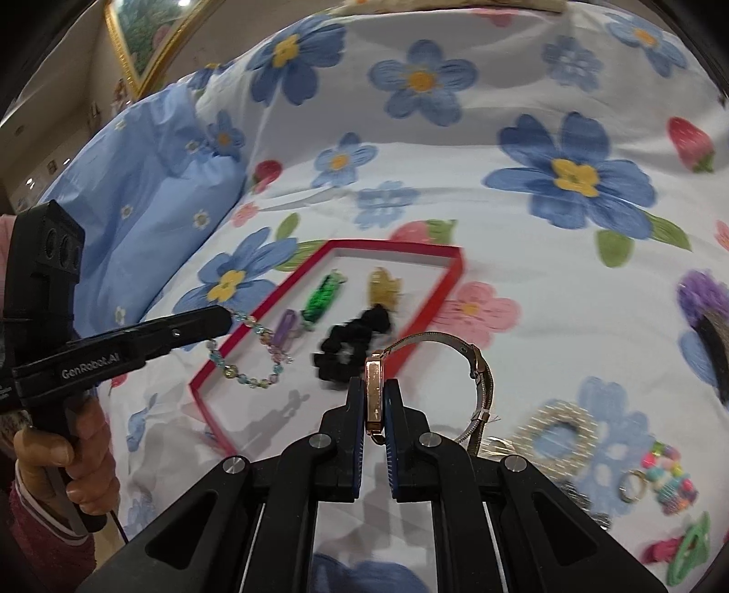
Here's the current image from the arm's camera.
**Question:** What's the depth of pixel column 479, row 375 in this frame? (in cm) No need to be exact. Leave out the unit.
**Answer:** 13

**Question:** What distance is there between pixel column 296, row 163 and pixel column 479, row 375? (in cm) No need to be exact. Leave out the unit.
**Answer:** 63

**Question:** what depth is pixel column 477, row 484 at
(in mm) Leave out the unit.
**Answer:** 65

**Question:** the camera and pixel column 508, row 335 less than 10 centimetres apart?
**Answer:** no

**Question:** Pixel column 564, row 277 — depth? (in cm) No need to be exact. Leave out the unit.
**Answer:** 23

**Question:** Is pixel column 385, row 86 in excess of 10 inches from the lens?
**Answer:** yes

